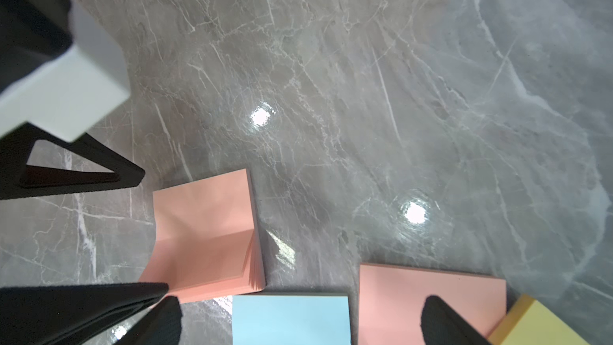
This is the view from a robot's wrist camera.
> Is the pink paper @ (205, 258) to the right of the tool center point of the end effector? Yes or no?
no
> Up or down in the image: which way must the pink paper @ (205, 258) move to reach the blue page @ (292, 336)?
down
> Is advancing the gripper 3.8 in too little to take its fingertips up to the blue page @ (292, 336)? Yes or no?
no
